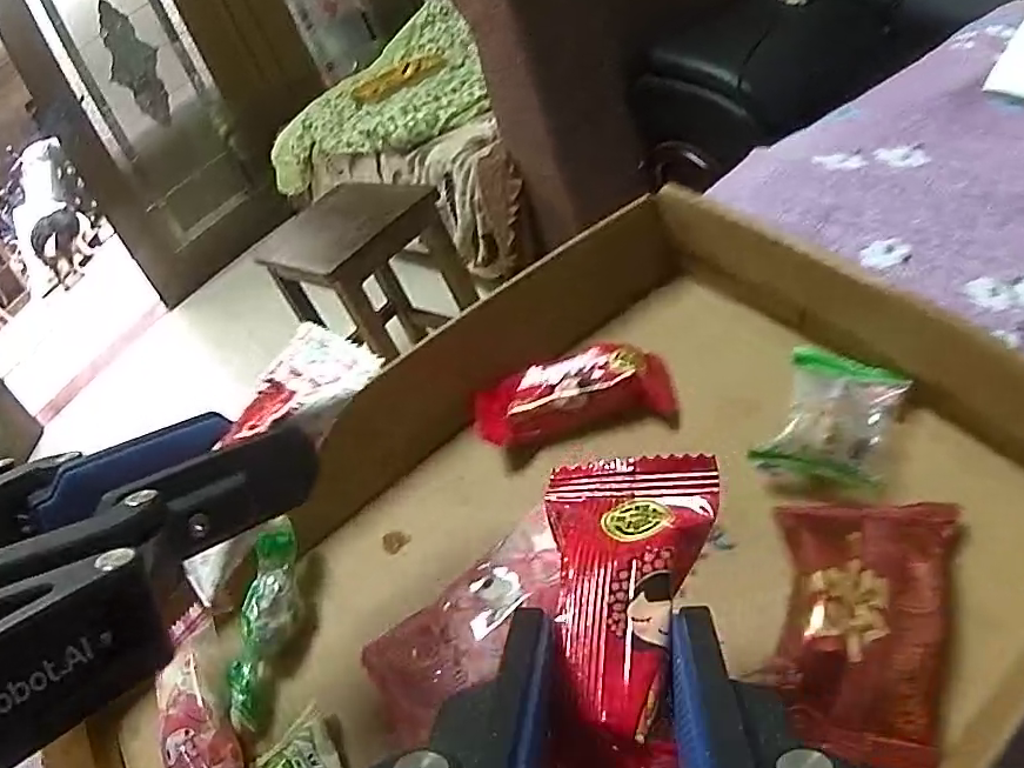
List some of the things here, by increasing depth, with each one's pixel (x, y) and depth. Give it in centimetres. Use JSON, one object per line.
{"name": "white and red snack packet", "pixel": [318, 373], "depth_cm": 16.4}
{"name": "green candy wrapper", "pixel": [844, 411], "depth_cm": 20.2}
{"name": "green candy wrapper", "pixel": [272, 608], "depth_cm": 20.8}
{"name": "wooden stool", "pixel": [354, 233], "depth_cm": 116.9}
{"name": "green patterned cloth", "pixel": [334, 124], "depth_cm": 190.2}

